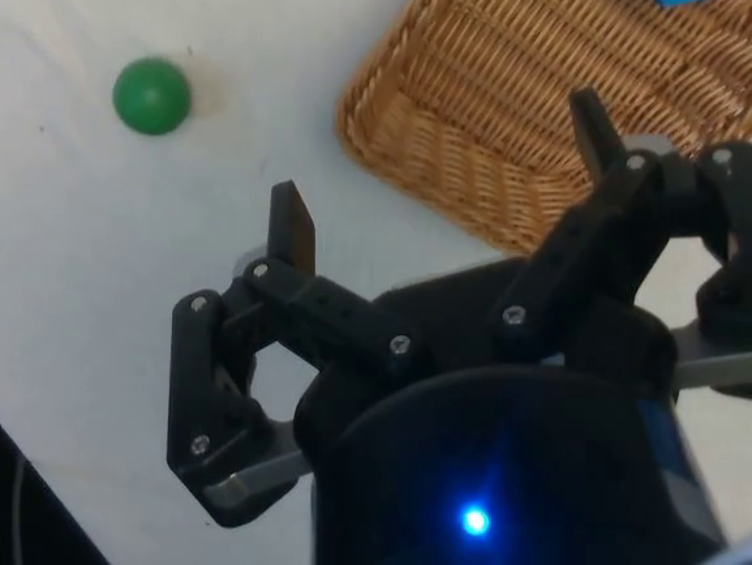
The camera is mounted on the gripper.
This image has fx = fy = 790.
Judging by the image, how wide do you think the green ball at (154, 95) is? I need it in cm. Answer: ~4.3 cm
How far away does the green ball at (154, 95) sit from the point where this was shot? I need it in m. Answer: ~0.442 m
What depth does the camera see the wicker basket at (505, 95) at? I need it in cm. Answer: ~45.2 cm
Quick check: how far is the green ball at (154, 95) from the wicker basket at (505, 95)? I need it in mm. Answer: ~197 mm
